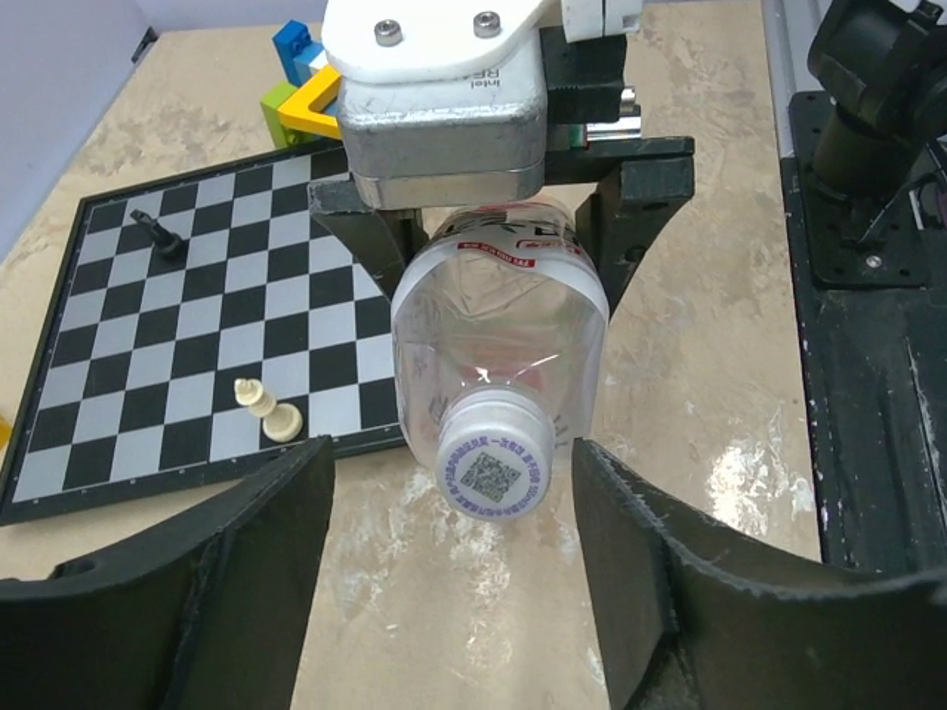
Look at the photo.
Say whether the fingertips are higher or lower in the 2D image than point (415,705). higher
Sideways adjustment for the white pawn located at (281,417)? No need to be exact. 5 inches left
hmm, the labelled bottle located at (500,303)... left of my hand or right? right
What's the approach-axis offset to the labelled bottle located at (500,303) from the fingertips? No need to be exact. 2 inches
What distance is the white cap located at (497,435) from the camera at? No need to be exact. 5 inches
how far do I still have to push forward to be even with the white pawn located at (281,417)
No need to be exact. 6 inches
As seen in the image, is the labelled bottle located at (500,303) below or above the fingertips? above
